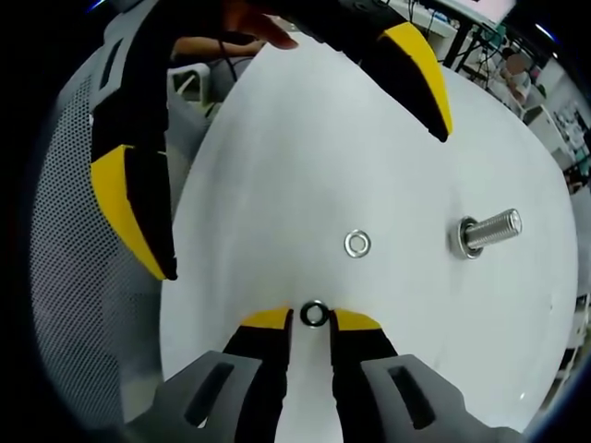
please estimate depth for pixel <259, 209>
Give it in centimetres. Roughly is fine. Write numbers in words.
Fourteen centimetres.
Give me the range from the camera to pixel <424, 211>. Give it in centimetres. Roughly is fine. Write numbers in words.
Fourteen centimetres.
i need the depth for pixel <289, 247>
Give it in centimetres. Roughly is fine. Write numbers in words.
Thirteen centimetres.
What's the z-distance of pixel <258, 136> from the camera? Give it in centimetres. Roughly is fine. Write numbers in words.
Sixteen centimetres.
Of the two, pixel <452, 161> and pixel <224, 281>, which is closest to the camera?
Pixel <224, 281>.
